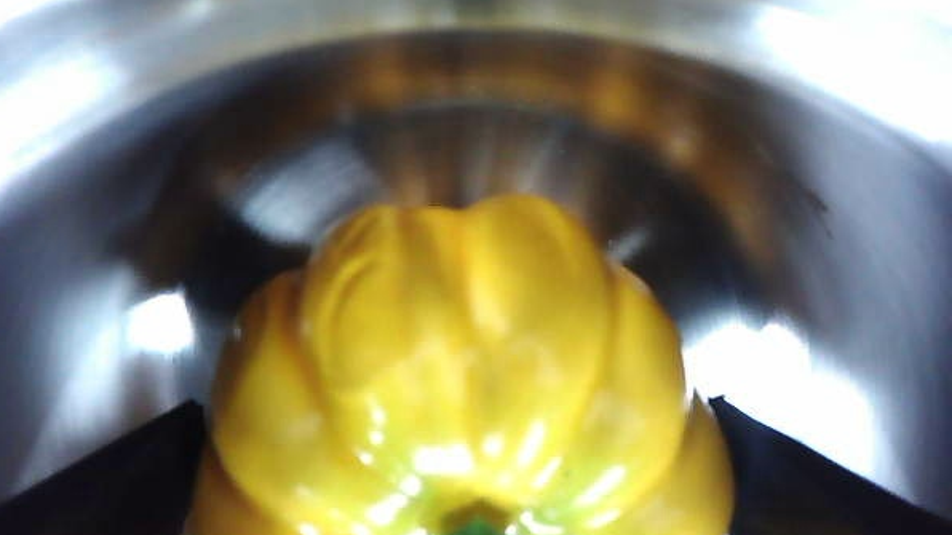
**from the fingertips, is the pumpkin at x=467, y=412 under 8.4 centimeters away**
Yep.

